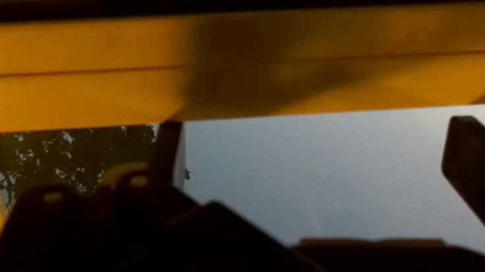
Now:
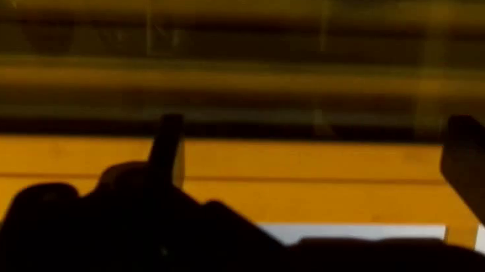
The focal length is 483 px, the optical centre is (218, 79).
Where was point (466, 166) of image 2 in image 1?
on the gripper
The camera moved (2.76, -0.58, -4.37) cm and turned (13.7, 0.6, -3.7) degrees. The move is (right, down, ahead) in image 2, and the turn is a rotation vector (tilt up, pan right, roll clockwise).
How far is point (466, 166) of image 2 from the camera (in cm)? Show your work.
Match in image 1: it moves with the camera, so can't triangulate
Depth: about 14.4 cm
